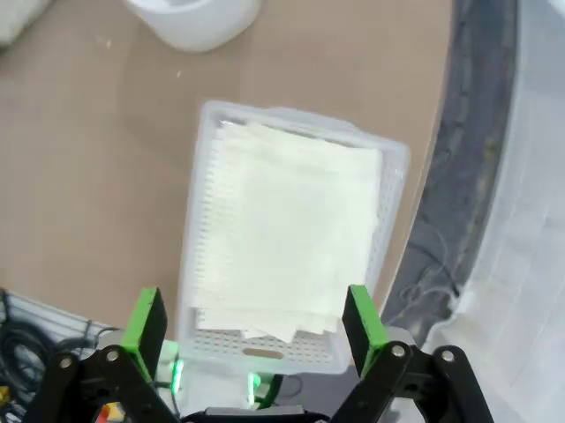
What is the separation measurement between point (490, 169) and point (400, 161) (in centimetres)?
139.1

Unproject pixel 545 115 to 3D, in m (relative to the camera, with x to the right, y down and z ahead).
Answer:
(1.209, -0.477, 1.065)

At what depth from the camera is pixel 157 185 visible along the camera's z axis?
0.37 metres

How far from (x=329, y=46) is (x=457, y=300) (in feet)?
4.91

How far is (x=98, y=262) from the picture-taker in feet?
1.25

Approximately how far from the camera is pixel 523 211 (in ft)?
3.78

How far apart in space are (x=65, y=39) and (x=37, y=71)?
0.06 m

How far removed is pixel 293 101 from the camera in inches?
14.29

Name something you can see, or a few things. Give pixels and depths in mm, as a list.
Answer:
- white lattice basket (194, 231): 333 mm

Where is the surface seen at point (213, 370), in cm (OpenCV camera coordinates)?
(-12.4, 26.9, 51.8)

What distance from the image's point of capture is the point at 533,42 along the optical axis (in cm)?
110.2

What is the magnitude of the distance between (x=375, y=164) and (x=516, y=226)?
1.26 metres

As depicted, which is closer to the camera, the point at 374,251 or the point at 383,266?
the point at 374,251

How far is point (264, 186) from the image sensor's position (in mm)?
351

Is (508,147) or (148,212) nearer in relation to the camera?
(148,212)

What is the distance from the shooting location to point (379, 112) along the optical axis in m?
0.38

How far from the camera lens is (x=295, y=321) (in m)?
0.41

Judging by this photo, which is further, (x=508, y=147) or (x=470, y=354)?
(x=508, y=147)
